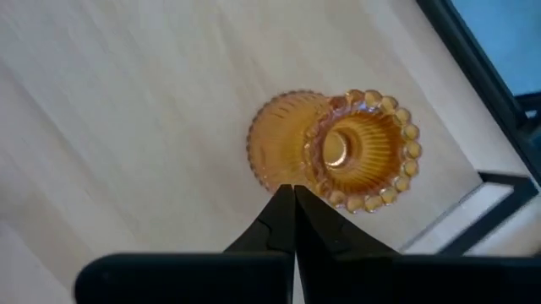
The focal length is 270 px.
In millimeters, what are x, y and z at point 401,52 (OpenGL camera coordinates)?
(159, 118, -328)

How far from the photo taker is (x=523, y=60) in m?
0.34

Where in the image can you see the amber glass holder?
(333,152)

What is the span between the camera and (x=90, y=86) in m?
0.16

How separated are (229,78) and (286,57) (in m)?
0.04

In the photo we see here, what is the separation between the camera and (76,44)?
15.9cm

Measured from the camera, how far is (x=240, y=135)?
16.9cm

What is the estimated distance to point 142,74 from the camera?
0.16 metres

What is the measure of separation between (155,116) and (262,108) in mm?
65

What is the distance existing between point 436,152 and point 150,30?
197 mm

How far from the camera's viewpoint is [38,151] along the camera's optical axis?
293 millimetres

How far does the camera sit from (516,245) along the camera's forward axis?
0.35m

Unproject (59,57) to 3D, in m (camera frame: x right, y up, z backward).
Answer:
(-0.122, 0.054, -0.158)

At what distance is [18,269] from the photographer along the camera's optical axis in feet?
0.97

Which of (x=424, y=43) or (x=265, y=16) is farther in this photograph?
(x=424, y=43)

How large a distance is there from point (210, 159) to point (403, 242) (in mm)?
138

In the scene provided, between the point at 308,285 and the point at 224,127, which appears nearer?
the point at 308,285
